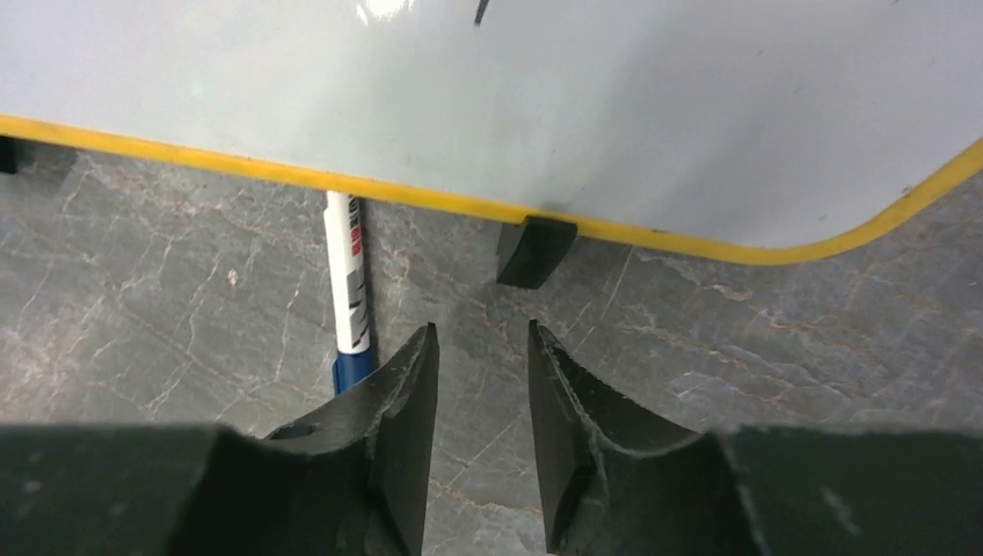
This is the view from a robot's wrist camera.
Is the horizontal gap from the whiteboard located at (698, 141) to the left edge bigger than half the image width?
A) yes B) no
A) yes
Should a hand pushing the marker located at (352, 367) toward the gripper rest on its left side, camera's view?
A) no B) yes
B) yes
